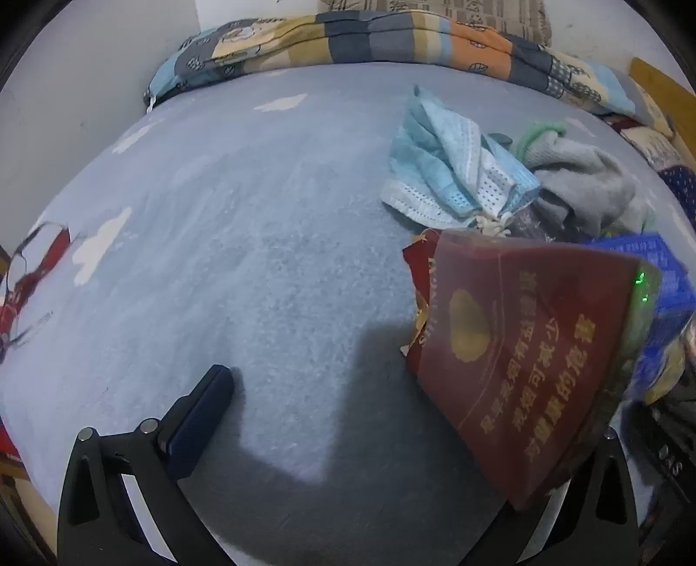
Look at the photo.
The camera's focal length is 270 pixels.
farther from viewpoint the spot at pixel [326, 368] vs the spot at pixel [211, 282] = The spot at pixel [211, 282].
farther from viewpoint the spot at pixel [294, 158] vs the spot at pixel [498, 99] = The spot at pixel [498, 99].
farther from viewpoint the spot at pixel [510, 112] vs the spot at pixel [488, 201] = The spot at pixel [510, 112].
